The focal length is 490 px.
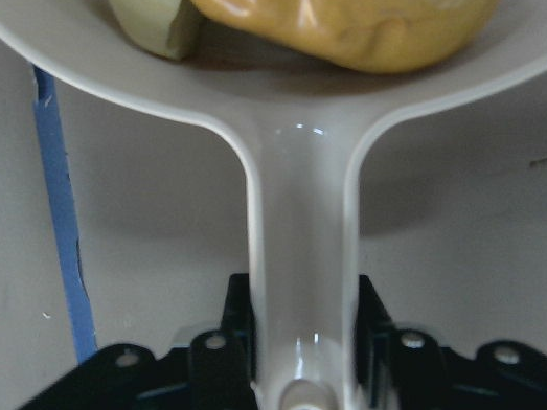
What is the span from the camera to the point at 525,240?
20.8 cm

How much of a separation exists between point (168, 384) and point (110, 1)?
12.7cm

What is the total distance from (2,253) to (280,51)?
0.141 metres

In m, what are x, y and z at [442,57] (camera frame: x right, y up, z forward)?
(0.050, 0.043, 0.143)

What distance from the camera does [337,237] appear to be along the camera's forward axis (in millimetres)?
142

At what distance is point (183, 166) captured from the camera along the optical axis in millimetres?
197

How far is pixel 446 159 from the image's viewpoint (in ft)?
0.653

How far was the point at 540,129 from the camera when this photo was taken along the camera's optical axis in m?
0.197

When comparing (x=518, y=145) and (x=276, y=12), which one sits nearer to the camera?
(x=276, y=12)

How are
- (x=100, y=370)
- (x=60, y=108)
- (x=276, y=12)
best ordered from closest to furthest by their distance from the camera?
(x=100, y=370) < (x=276, y=12) < (x=60, y=108)

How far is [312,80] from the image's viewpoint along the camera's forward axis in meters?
0.164

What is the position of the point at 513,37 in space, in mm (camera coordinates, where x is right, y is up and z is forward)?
(71, 50, 144)

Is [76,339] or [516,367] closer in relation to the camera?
[516,367]

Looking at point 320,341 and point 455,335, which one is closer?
point 320,341

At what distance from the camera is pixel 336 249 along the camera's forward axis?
14.3cm

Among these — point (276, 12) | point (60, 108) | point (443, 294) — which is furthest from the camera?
point (443, 294)

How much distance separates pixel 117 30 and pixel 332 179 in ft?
0.306

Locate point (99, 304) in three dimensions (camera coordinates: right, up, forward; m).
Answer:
(-0.074, -0.043, 0.209)

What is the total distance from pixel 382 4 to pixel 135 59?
0.268ft

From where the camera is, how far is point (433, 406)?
3.57 inches

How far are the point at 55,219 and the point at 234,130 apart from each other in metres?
0.103

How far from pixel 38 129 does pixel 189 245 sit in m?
0.076

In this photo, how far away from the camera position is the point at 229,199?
20.1 centimetres
